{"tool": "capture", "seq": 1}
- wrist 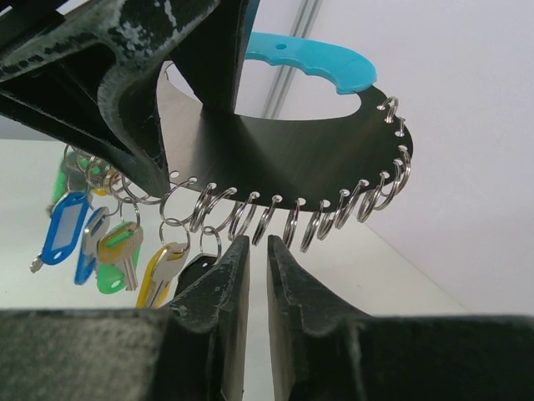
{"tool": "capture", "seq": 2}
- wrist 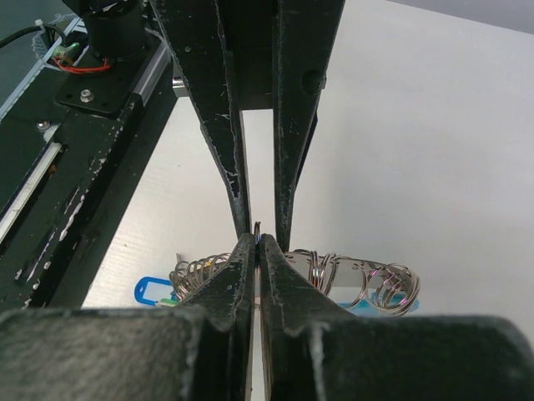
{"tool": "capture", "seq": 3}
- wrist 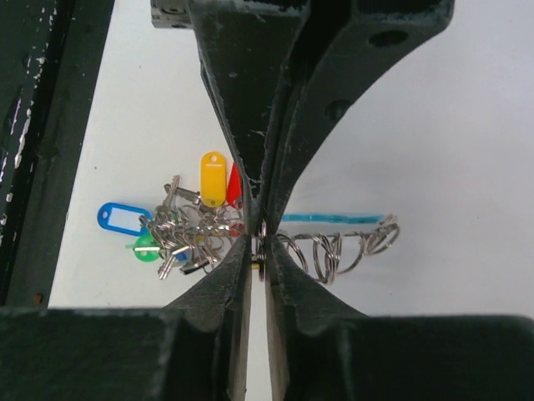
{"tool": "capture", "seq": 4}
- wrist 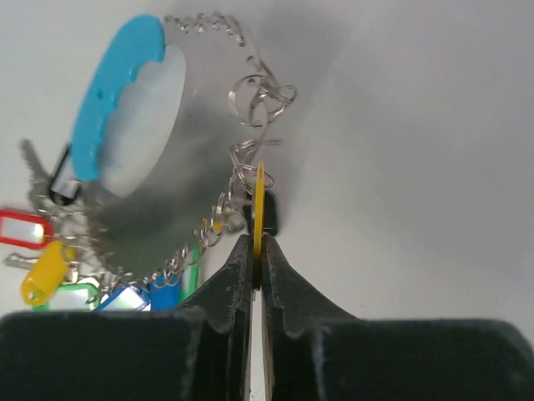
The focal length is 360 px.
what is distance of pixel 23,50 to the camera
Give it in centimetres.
24.9 centimetres
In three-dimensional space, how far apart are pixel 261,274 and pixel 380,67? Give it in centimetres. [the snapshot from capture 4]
19.7 centimetres
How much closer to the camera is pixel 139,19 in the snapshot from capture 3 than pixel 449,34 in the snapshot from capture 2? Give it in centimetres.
20.8 centimetres
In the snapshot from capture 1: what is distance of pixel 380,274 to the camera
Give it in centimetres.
60.6 centimetres
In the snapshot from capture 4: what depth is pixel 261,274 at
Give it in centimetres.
10.3 centimetres
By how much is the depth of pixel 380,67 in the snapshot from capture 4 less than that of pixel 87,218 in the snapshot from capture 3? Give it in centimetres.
4.3 centimetres
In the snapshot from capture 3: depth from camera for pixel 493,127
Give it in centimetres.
42.1 centimetres
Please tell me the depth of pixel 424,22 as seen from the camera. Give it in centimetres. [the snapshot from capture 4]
24.4 centimetres
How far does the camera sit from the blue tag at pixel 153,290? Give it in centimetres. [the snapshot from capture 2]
30.3 centimetres
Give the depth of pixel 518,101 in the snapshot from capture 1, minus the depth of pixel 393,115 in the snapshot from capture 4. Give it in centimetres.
28.1 centimetres
